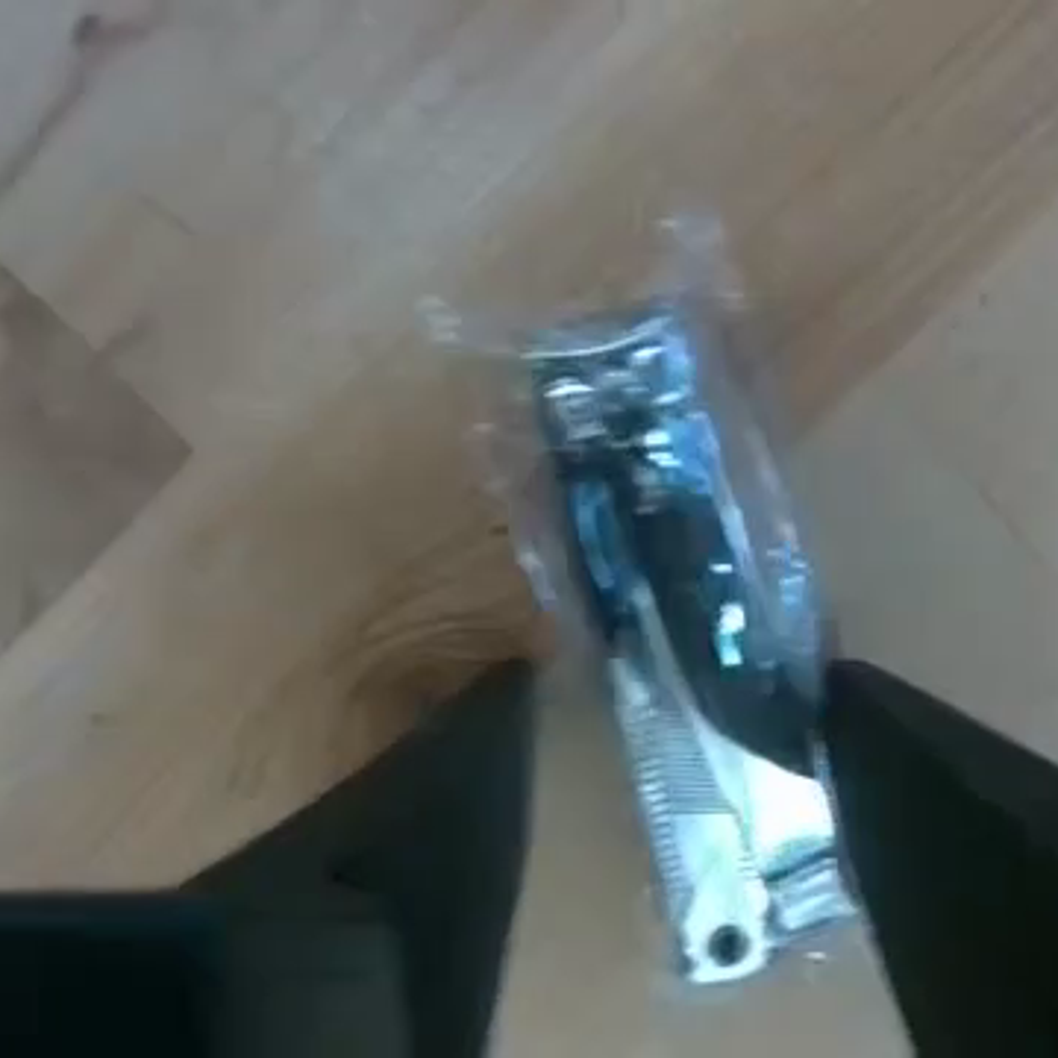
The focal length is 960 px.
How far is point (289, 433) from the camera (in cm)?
9.9
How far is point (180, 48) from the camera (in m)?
0.09
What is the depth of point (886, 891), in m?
0.09
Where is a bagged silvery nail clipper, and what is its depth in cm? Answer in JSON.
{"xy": [624, 445], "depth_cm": 9.3}
